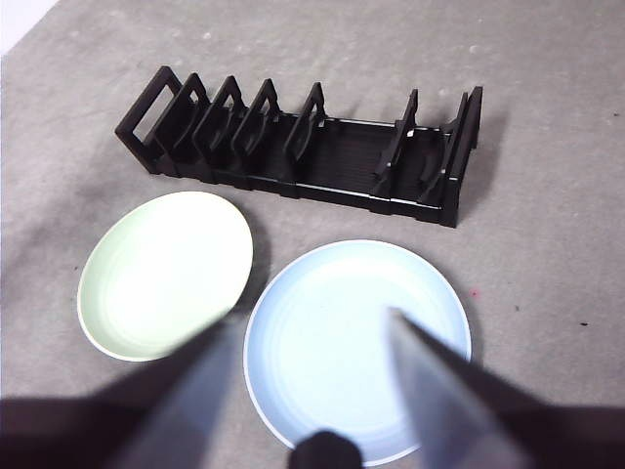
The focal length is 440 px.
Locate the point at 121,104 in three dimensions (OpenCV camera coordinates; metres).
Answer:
(-0.304, -0.198, 0.678)

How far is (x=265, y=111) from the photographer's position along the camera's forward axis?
1.863 ft

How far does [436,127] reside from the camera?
19.06 inches

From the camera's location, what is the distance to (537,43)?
545 mm

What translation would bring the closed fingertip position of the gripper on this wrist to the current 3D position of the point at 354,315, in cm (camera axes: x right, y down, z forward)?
(3.2, 5.3, 28.9)

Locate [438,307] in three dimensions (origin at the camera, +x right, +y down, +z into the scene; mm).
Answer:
(110, 69, 408)

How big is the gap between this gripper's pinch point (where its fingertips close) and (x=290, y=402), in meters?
0.29

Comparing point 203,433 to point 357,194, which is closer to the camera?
point 203,433

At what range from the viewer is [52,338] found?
487mm

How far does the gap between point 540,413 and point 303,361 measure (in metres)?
0.36

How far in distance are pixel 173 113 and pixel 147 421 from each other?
52.2cm

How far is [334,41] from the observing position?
640 mm

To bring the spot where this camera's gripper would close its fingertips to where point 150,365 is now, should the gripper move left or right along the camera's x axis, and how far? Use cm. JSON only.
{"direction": "left", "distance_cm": 3.4}

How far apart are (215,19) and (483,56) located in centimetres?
44.6

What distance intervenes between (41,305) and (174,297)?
170 mm

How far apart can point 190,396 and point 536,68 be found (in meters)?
0.57

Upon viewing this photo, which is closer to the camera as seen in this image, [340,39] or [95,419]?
[95,419]

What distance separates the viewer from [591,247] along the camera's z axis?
40.3 centimetres

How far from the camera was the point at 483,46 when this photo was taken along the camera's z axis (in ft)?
1.85

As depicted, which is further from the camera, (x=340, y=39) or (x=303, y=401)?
(x=340, y=39)

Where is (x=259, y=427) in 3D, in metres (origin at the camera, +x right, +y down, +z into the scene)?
(-0.054, 0.171, 0.388)

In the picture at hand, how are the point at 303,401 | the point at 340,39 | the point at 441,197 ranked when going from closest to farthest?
the point at 303,401 < the point at 441,197 < the point at 340,39

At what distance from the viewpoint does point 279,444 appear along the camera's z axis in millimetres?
378

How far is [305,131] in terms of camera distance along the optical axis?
523mm

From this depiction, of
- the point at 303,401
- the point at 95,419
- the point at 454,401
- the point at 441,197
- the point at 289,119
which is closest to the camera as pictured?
the point at 95,419

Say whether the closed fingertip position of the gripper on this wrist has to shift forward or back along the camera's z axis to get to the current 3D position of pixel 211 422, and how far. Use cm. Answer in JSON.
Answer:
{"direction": "back", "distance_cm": 3.1}

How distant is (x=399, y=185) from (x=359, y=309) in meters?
0.14
